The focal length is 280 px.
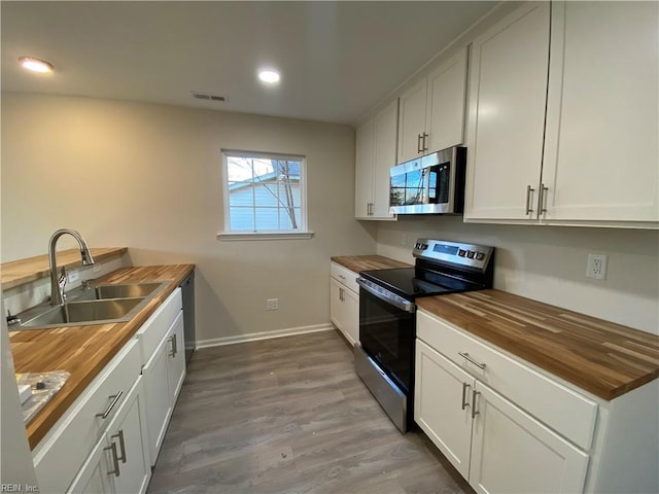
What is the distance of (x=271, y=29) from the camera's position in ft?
5.02

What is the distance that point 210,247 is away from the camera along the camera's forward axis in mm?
2807

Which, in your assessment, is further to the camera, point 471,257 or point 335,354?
point 335,354

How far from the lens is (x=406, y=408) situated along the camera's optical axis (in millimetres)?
1681

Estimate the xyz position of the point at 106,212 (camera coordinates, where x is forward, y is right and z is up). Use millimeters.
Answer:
(2500, -2015, 312)

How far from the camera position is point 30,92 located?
7.42 feet

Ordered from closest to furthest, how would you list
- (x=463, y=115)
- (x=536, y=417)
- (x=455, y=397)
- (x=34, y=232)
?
(x=536, y=417) → (x=455, y=397) → (x=463, y=115) → (x=34, y=232)

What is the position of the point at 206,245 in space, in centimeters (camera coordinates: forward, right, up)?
(279, -124, 2)

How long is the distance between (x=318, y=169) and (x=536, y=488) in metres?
2.83

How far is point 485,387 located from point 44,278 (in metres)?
2.30

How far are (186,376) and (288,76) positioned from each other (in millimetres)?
2552

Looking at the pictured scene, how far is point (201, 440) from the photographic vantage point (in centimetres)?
169

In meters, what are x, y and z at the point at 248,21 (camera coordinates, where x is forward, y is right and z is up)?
(1.47, -0.43, 1.20)

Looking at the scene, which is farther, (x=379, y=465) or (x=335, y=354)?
(x=335, y=354)

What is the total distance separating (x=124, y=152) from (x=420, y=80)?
8.50 feet

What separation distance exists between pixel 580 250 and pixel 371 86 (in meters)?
1.78

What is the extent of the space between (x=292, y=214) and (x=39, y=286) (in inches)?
81.8

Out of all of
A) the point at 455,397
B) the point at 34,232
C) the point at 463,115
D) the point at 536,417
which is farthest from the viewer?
the point at 34,232

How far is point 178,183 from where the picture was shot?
2.65 metres

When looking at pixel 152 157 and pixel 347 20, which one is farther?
pixel 152 157

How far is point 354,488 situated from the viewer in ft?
4.59

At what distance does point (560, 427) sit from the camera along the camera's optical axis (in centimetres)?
91

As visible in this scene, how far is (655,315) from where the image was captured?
3.73 feet
